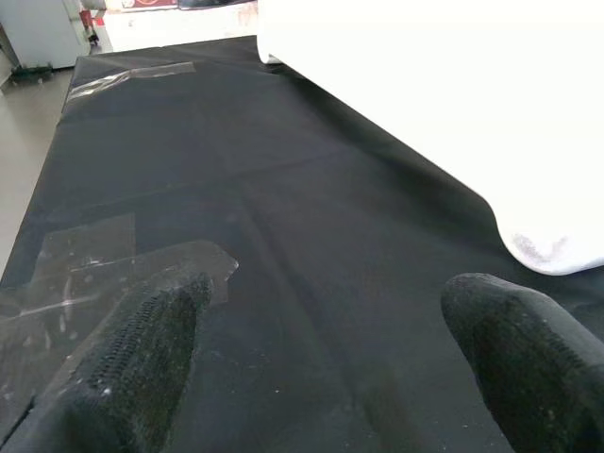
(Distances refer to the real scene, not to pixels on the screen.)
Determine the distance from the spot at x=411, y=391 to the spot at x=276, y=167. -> Roughly 21.8 cm.
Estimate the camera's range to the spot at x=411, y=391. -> Roughly 17.3 cm.
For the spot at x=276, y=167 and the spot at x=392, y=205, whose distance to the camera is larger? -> The spot at x=276, y=167.
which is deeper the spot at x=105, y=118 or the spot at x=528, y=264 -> The spot at x=105, y=118.
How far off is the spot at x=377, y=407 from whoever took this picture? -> Roughly 16.8 cm.
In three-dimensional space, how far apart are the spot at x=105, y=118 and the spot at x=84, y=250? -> Roughly 23.0 cm.
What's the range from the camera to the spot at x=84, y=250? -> Roughly 25.6 cm.
